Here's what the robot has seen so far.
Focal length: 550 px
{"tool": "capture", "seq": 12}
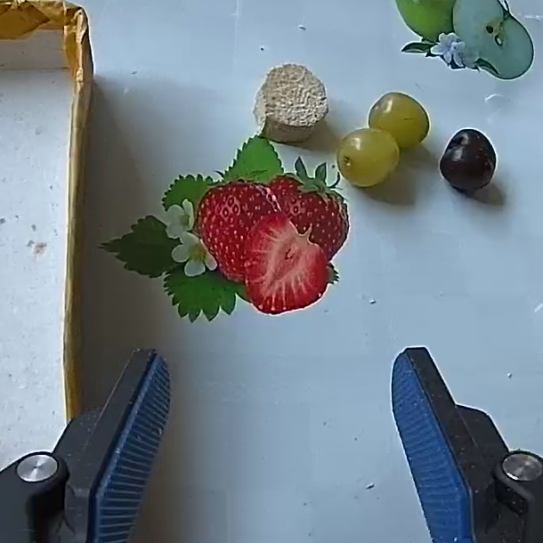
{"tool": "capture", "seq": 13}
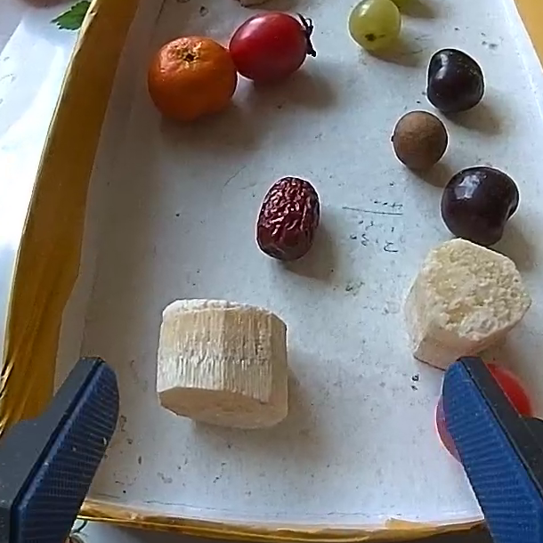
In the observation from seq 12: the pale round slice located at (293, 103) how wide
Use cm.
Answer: 3.0 cm
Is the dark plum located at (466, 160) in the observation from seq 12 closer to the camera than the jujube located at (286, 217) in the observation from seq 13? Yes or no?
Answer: No
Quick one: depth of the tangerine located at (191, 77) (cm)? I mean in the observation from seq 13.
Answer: 20.4 cm
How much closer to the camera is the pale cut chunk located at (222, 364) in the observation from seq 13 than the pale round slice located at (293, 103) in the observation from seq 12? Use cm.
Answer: 8.0 cm
